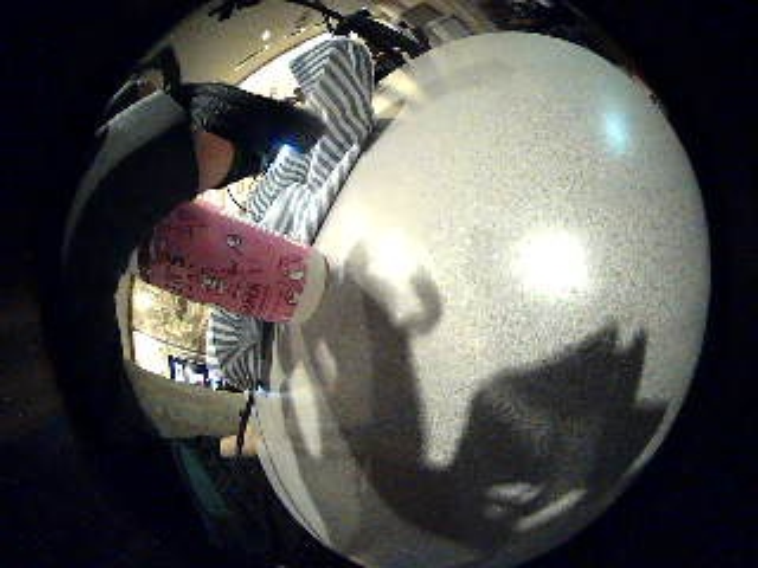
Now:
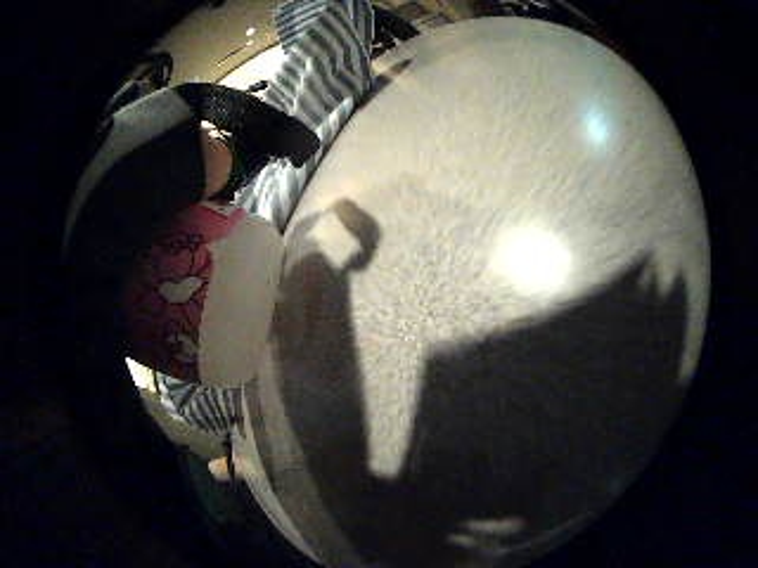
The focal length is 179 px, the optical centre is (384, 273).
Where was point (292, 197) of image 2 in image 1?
[318, 220]
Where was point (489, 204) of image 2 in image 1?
[388, 235]
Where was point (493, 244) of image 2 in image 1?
[385, 250]
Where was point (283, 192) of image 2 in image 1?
[312, 211]
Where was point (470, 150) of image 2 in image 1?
[392, 209]
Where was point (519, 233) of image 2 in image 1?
[392, 246]
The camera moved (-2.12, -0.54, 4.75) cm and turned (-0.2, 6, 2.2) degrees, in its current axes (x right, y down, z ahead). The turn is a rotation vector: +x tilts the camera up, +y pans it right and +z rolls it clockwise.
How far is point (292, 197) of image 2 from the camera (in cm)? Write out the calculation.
In image 1: (318, 220)
Lens distortion: too large to triangulate
Estimated depth ≈ 9.1 cm
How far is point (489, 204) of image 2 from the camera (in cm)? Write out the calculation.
In image 1: (388, 235)
Lens distortion: too large to triangulate
Estimated depth ≈ 2.2 cm
